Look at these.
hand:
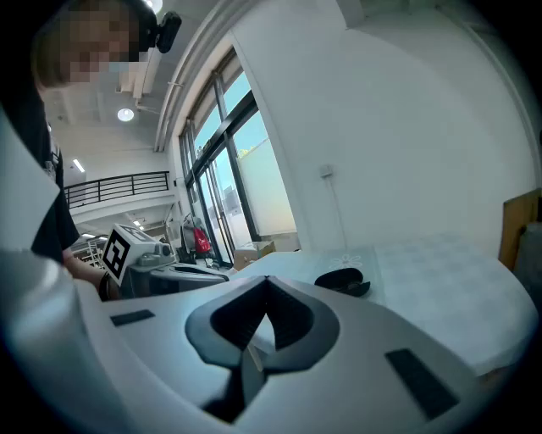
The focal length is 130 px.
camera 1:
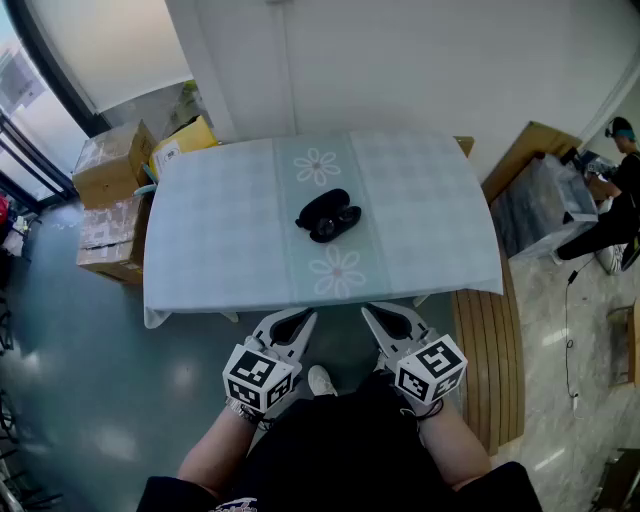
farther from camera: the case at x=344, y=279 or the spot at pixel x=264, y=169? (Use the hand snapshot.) The spot at pixel x=264, y=169
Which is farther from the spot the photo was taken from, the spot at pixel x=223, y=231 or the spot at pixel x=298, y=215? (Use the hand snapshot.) The spot at pixel x=223, y=231
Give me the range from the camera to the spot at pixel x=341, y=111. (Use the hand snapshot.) ~0.681 metres
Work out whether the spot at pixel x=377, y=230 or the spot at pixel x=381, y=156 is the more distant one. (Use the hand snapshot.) The spot at pixel x=377, y=230
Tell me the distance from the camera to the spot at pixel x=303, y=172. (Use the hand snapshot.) ~0.969 metres
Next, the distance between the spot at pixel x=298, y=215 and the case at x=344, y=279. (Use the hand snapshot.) ~0.723 metres
